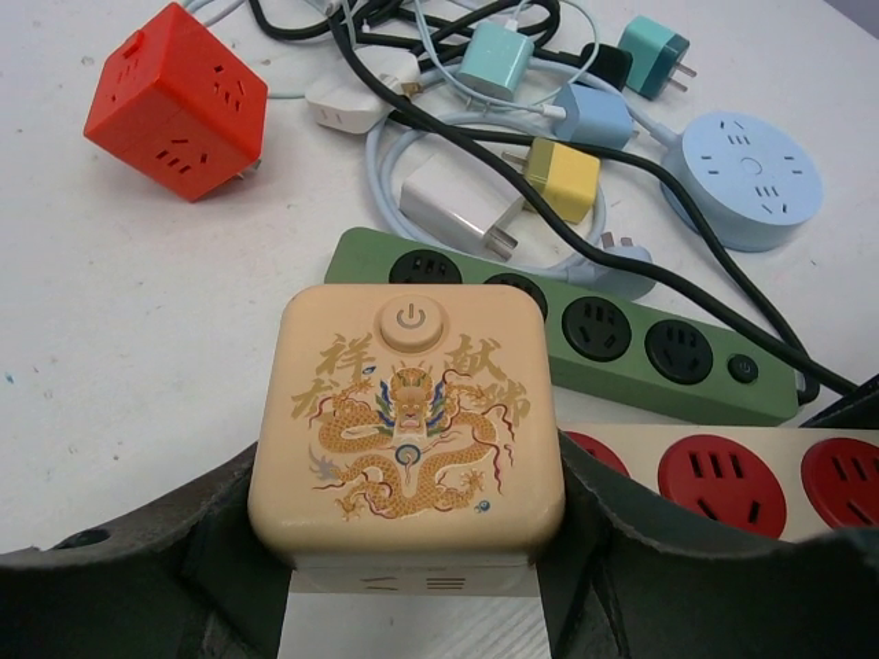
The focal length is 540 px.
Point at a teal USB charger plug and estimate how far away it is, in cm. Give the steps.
Pixel: (499, 51)
Edge pixels: (468, 45), (525, 69)
Span in pixels = sqrt((525 - 468)^2 + (69 - 45)^2) = 62 px
Actual span ≈ 4.1 cm
Distance from the camera = focal length * actual span / span in pixels = 540 * 4.1 / 62 = 35.7 cm
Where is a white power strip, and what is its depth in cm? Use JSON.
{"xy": [786, 483], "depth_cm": 15.7}
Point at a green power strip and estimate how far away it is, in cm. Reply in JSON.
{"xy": [621, 350], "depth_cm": 26.5}
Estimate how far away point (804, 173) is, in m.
0.354
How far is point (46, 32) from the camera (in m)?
0.336
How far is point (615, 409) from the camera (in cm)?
28.4
